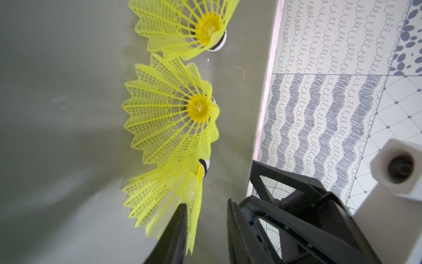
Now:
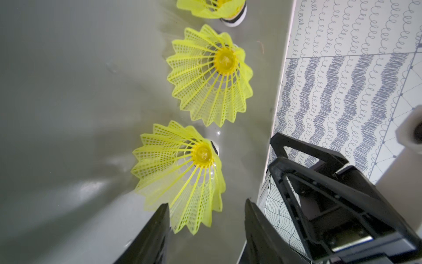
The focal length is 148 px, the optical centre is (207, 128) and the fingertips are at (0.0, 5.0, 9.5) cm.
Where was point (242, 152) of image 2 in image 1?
[224, 178]
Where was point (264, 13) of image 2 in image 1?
[245, 40]
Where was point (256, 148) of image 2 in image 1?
[237, 173]
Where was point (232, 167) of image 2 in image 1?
[212, 194]
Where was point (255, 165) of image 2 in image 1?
[236, 191]
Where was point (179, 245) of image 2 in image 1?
out of view
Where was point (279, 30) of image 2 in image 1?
[259, 57]
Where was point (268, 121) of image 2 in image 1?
[250, 147]
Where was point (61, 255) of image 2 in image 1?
out of view
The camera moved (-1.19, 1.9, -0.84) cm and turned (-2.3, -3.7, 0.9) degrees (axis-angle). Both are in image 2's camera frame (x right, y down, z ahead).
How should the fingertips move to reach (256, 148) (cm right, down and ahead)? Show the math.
Same point in image 1: (237, 173)
Lens distortion: small, but non-square pixels can throw off triangulation
Estimated depth ≈ 16.4 cm
Right of the camera = (x - centre x) × depth / focal length = (256 - 207) × 16.4 / 148 = 5.4 cm
Down from the camera = (y - centre y) × depth / focal length = (148 - 128) × 16.4 / 148 = 2.2 cm
Offset = (right, down, depth) - fingertips = (5.4, 2.2, 16.4) - (0.0, 5.0, 9.5) = (5.4, -2.8, 6.9) cm
Would closing now pinch that exact spot? no
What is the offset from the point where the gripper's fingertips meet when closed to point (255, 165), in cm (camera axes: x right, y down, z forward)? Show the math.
Same point in image 1: (236, 191)
Lens distortion: small
Corrected for the turn = (236, 191) rotated by (2.3, 3.7, -0.9) degrees = (246, 184)
Parallax in y = 184 - 165 = 19 px
Pixels from centre = 184 - 128 = 56 px
Depth = (focal length × move down - pixels from centre × move ahead) / parallax = (148 × 1.9 - 56 × (-0.84)) / 19 = (281.2 - (-47.04)) / 19 = 328.24 / 19 = 17.3 cm
Right of the camera ≈ 5.6 cm
Down from the camera ≈ 4.0 cm
Offset = (right, down, depth) - fingertips = (5.6, 4.0, 17.3) - (0.0, 5.0, 9.5) = (5.6, -1.0, 7.8) cm
Would closing now pinch that exact spot? no
